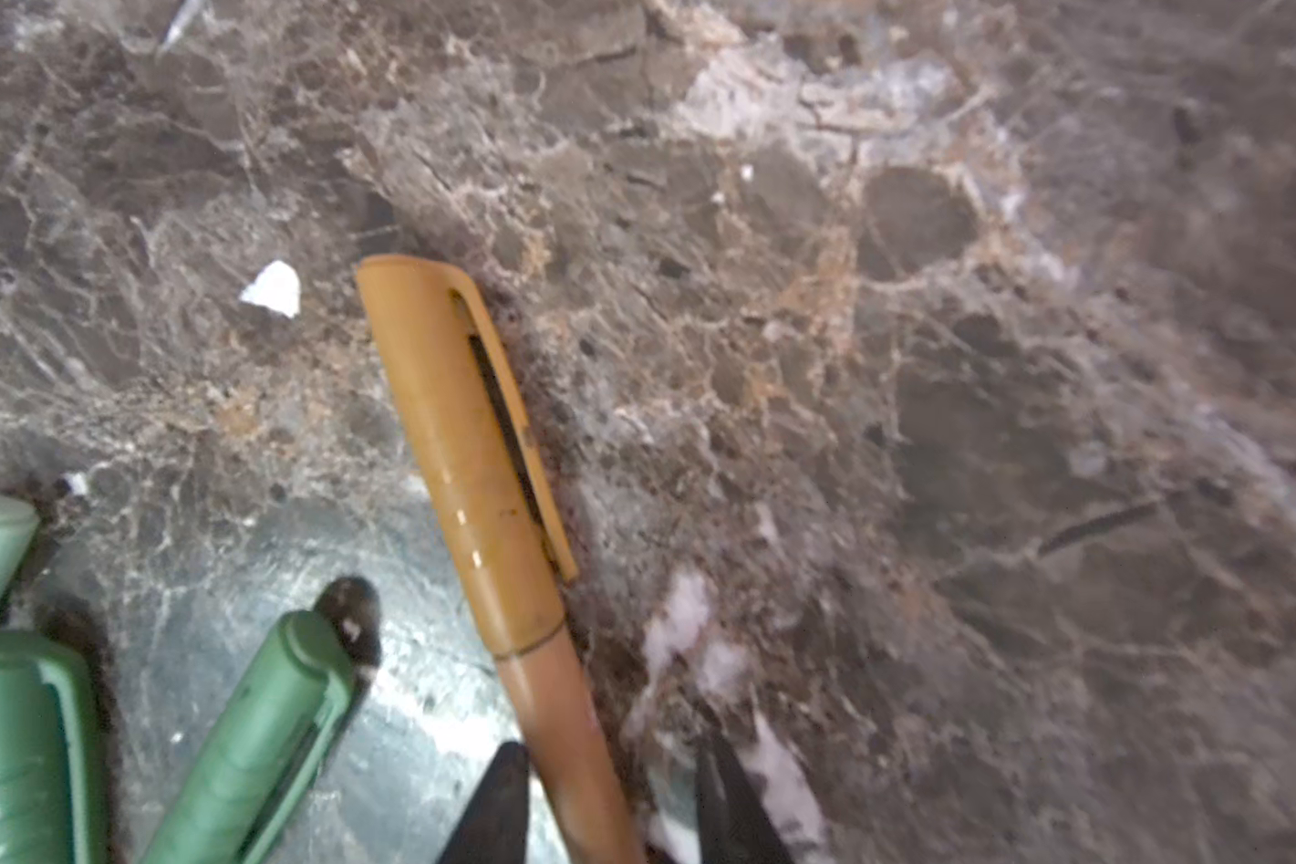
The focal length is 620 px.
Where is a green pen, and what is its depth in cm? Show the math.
Location: (281, 718)
Endpoints: (198, 755), (293, 810)
Span in pixels = √((293 - 198)² + (810 - 755)²) = 110 px
Physical span ≈ 1.8 cm
Distance from the camera = focal length · physical span / span in pixels = 620 · 1.8 / 110 = 10.1 cm
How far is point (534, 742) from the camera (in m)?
0.092
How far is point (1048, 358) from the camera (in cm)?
8.9
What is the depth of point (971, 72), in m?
0.089
